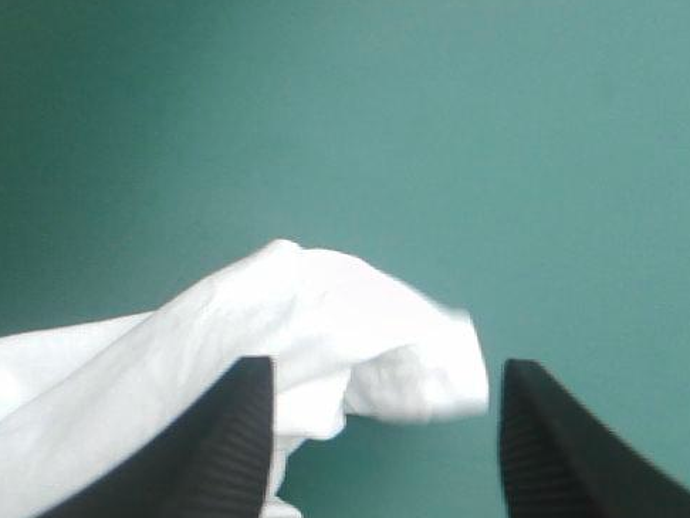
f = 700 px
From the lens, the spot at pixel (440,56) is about 25 cm away.
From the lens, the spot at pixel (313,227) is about 23 cm away.
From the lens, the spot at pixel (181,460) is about 9 cm away.
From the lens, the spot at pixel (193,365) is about 19 cm away.
